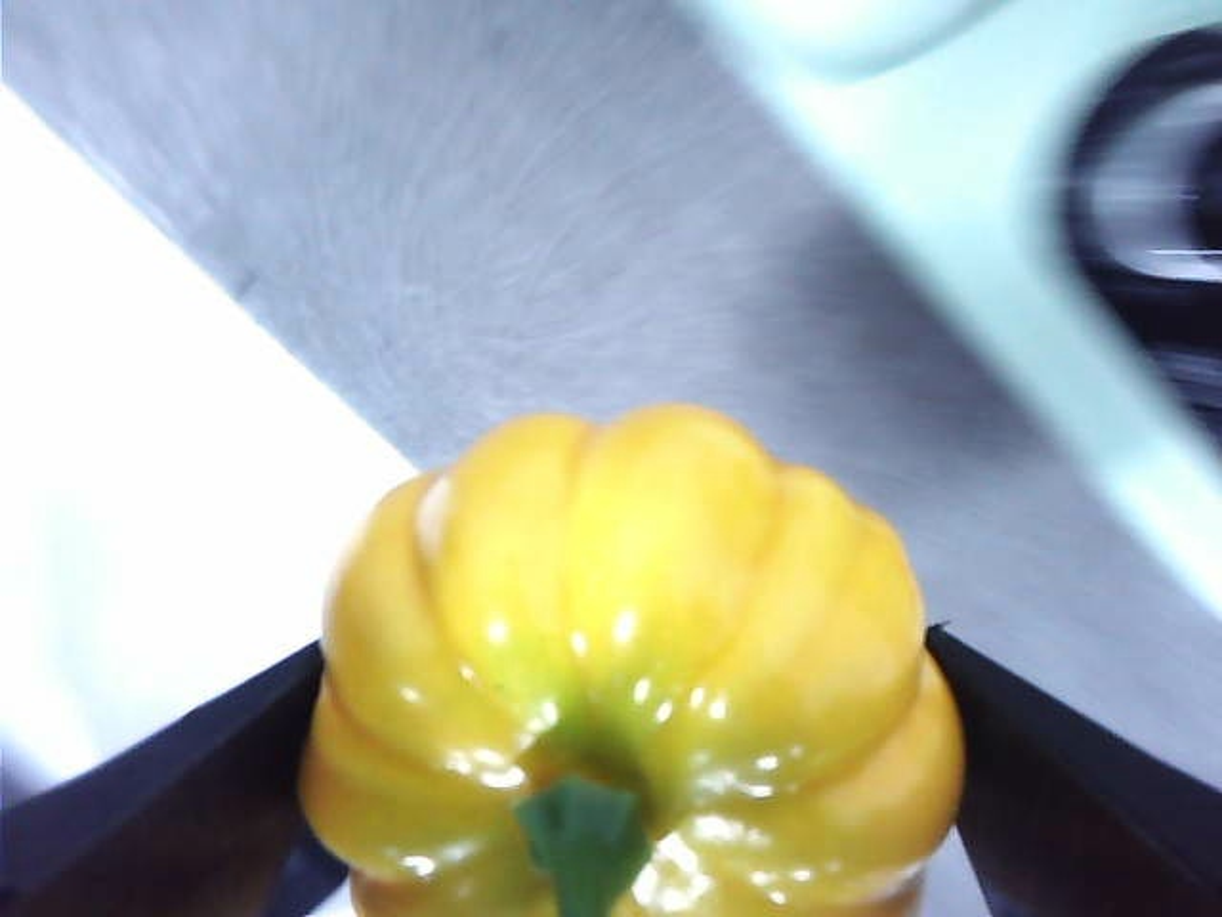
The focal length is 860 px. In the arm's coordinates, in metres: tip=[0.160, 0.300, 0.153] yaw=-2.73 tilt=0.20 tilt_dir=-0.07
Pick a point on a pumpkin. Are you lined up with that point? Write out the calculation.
Pumpkin: at (631, 660)
Where the gripper would land: (633, 662)
Gap right in the image: about 0.004 m
Gap up in the image: about 0.018 m
Image right, in the arm's axes = (cos(yaw), sin(yaw)) = (cos(-2.73), sin(-2.73)) = (-0.916, -0.400)
Image up, in the arm's axes = (-sin(yaw), cos(yaw)) = (0.400, -0.916)
Move = gap right * image right + gap up * image up = 0.004 * (-0.916, -0.400) + 0.018 * (0.400, -0.916) = (0.004, -0.018) m
New position = tip + move = (0.160, 0.300) + (0.004, -0.018) = (0.164, 0.282) m
Length of the move = sqrt(0.004^2 + (-0.018)^2) = 0.018 m
Lined up (within 0.02 m)? 0.018 < 0.02, so yes
